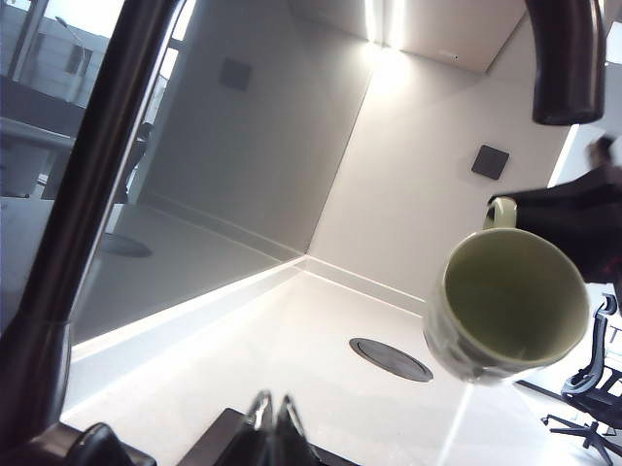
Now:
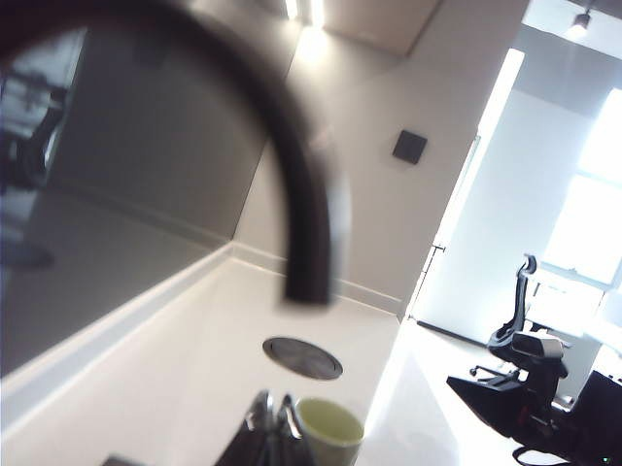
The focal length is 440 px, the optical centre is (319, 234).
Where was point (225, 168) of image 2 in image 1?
[310, 176]
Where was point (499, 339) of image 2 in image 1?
[574, 385]
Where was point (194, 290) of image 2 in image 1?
[277, 294]
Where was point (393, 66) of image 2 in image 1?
[471, 84]
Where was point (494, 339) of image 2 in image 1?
[569, 385]
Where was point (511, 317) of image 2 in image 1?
[588, 363]
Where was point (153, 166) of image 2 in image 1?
[260, 153]
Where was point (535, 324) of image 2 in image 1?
[614, 371]
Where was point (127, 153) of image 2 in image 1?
[245, 134]
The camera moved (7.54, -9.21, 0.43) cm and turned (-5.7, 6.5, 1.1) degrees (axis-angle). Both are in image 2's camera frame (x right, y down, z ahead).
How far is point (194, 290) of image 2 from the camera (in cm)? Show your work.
Same point in image 1: (277, 294)
Lens distortion: small
With the camera's turn undone = (277, 294) rotated by (5.7, -6.5, -1.1) degrees = (227, 252)
Disparity in y = 252 − 290 = -38 px
Pixels from centre = 252 − 234 = 18 px
Depth = (focal length × move down − pixels from centre × move ahead) / disparity = (440 × (-9.21) − 18 × 0.43) / (-38) = (-4052.4 − 7.74) / (-38) = -4060.14 / (-38) = 106.8 cm
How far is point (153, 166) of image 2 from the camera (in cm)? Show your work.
Same point in image 1: (260, 153)
Lens distortion: small
With the camera's turn undone = (260, 153) rotated by (5.7, -6.5, -1.1) degrees = (204, 106)
Disparity in y = 106 − 166 = -60 px
Pixels from centre = 106 − 234 = -128 px
Depth = (focal length × move down − pixels from centre × move ahead) / disparity = (440 × (-9.21) − (-128) × 0.43) / (-60) = (-4052.4 − (-55.04)) / (-60) = -3997.36 / (-60) = 66.6 cm
